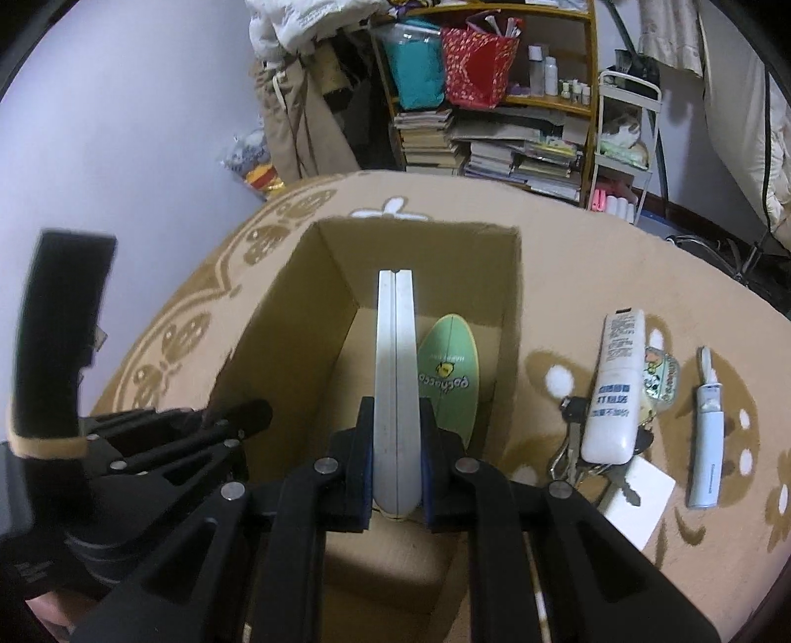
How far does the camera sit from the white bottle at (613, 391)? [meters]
approx. 0.174 meters
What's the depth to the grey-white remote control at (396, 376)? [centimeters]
approx. 11.1 centimeters
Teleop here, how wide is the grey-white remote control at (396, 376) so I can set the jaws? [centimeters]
approx. 1.6 centimeters
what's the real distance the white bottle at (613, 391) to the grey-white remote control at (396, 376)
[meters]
approx. 0.172 meters
